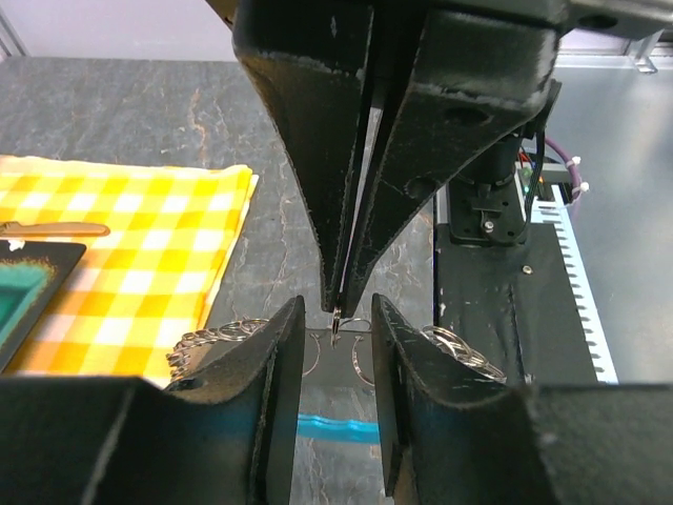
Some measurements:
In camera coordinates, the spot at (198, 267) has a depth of 37.2 cm.
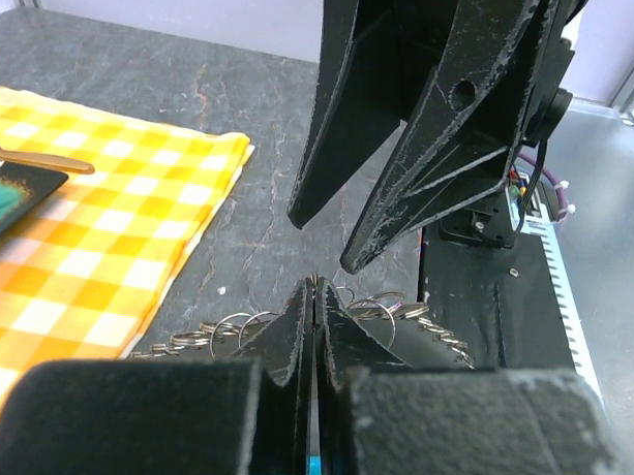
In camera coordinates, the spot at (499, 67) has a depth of 11.7 cm.
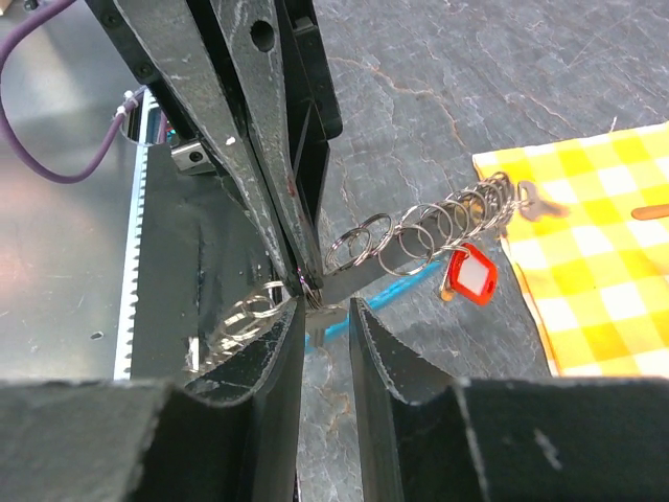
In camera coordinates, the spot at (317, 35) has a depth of 15.6 cm.
